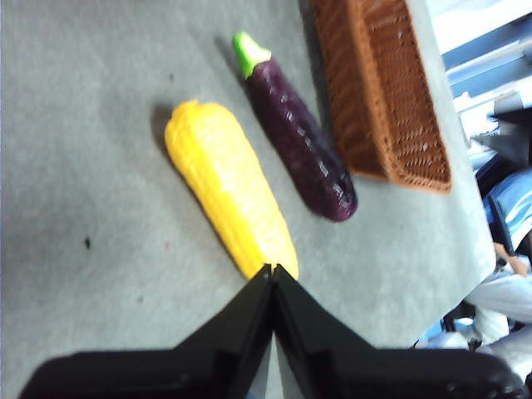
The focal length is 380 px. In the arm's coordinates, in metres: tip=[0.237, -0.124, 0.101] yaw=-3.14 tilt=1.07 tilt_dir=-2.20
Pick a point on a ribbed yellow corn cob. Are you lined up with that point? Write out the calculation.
Ribbed yellow corn cob: pixel (211, 151)
Spot straight below the gripper: (137, 307)
Error right in the image ~ 0.011 m
Error up in the image ~ 0.080 m
Image right, in the arm's axes = (cos(yaw), sin(yaw)) = (cos(-3.14), sin(-3.14)) = (-1.000, -0.002)
Image up, in the arm's axes = (-sin(yaw), cos(yaw)) = (0.002, -1.000)
Move = error right * image right + error up * image up = 0.011 * (-1.000, -0.002) + 0.080 * (0.002, -1.000) = (-0.011, -0.080) m
Goal = tip + move = (0.237, -0.124) + (-0.011, -0.080) = (0.226, -0.204) m
Distance to move = sqrt((-0.011)**2 + (-0.080)**2) = 0.081 m
Lined up (within 0.02 m)? 0.081 >= 0.02, so no
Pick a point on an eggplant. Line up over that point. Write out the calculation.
Eggplant: pixel (318, 172)
Spot straight below the gripper: (137, 307)
Error right in the image ~ 0.124 m
Error up in the image ~ 0.116 m
Image right, in the arm's axes = (cos(yaw), sin(yaw)) = (cos(-3.14), sin(-3.14)) = (-1.000, -0.002)
Image up, in the arm's axes = (-sin(yaw), cos(yaw)) = (0.002, -1.000)
Move = error right * image right + error up * image up = 0.124 * (-1.000, -0.002) + 0.116 * (0.002, -1.000) = (-0.124, -0.116) m
Goal = tip + move = (0.237, -0.124) + (-0.124, -0.116) = (0.113, -0.240) m
Distance to move = sqrt((-0.124)**2 + (-0.116)**2) = 0.170 m
Lined up before moving (within 0.02 m)? 0.170 >= 0.02, so no
